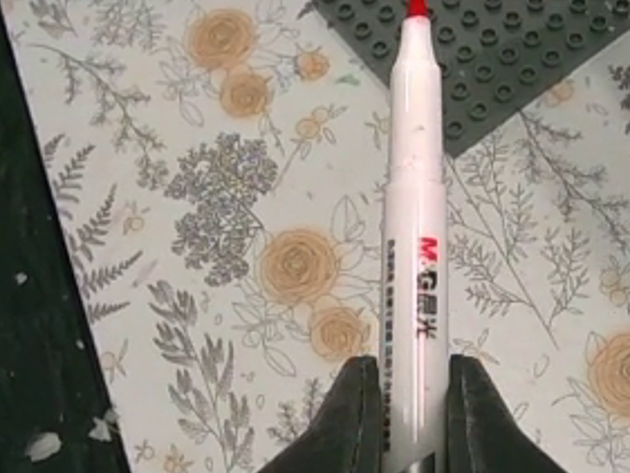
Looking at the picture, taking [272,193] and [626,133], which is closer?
[626,133]

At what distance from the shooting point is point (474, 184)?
1.446 feet

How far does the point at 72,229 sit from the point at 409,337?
384 mm

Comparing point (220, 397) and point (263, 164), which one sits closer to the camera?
point (220, 397)

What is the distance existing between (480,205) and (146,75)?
0.669 ft

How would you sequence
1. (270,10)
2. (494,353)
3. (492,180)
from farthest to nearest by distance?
(270,10), (492,180), (494,353)

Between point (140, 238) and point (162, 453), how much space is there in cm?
11.3

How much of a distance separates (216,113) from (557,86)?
0.183 m

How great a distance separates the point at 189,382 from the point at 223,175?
0.362ft

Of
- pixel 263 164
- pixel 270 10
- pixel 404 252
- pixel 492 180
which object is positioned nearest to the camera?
pixel 404 252

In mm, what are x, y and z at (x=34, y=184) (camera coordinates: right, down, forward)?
(-150, -28, 502)

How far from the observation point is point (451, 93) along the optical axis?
45.0cm

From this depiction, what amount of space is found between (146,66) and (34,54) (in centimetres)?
6.9

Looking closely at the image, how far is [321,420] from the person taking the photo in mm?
108

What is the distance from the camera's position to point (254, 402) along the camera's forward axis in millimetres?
424

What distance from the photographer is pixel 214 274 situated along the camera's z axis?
0.454m

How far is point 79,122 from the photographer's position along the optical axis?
507 mm

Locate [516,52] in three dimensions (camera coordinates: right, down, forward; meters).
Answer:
(0.105, -0.095, 0.450)

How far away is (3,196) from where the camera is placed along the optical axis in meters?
0.502

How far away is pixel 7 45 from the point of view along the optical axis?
54.3 centimetres

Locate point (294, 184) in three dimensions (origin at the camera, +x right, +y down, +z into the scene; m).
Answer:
(-0.009, -0.026, 0.463)

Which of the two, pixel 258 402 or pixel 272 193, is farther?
pixel 272 193

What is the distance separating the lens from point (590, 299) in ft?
1.331
